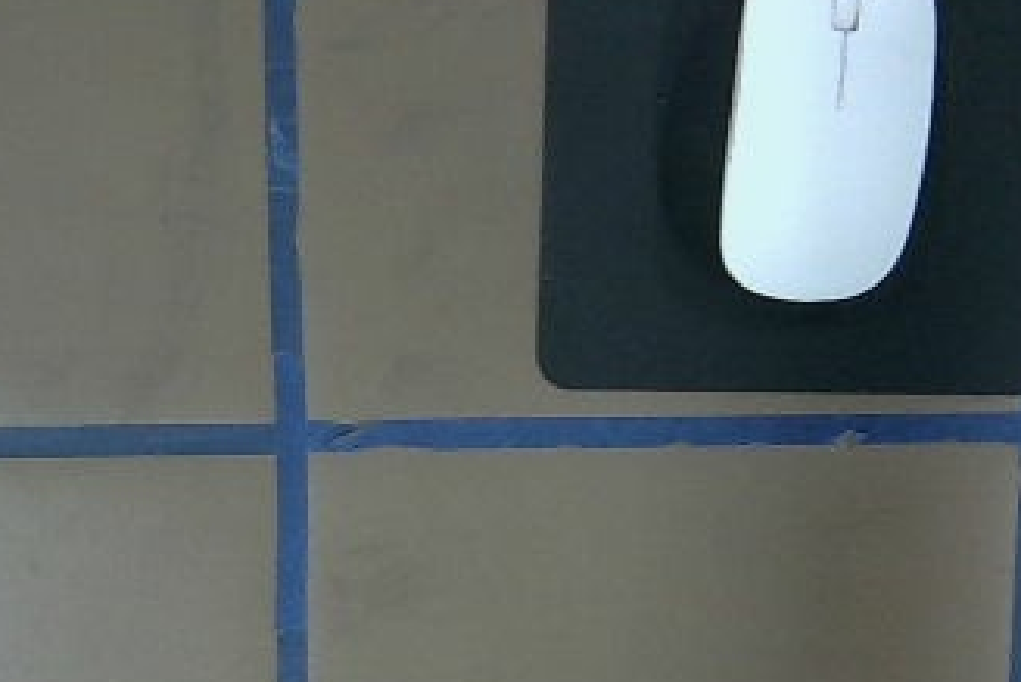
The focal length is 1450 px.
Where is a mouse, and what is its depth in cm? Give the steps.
Location: (838, 23)
Edge pixels: (733, 101), (928, 123)
Size in pixels = √((928 − 733)² + (123 − 101)²) = 196 px
Real size ≈ 5.8 cm
Depth = focal length × real size / size in pixels = 1450 × 5.8 / 196 = 42.9 cm
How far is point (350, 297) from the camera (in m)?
0.448
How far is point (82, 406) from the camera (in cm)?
44.9
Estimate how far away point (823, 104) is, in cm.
42.2
